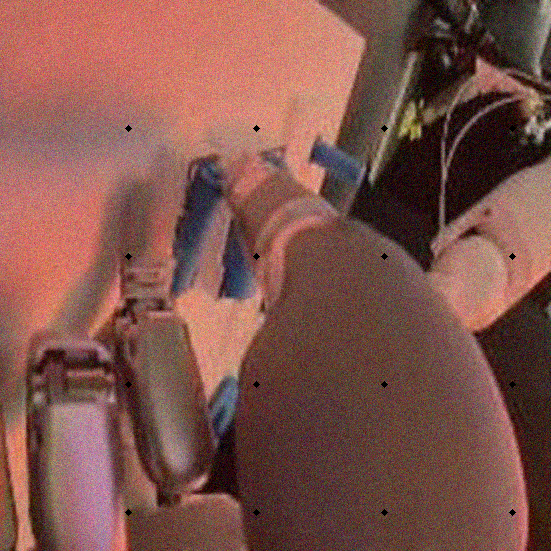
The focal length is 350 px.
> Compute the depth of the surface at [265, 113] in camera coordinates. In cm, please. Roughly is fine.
about 19 centimeters
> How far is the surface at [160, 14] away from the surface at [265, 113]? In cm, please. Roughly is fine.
about 10 centimeters
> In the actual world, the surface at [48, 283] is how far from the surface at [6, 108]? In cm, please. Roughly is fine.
about 5 centimeters
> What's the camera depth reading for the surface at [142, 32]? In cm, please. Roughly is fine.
about 9 centimeters
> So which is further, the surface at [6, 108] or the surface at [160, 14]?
the surface at [160, 14]
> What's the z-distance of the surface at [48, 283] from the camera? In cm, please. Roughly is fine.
about 9 centimeters
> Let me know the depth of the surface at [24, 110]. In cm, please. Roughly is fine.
about 7 centimeters
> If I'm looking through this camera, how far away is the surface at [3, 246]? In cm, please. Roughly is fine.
about 7 centimeters
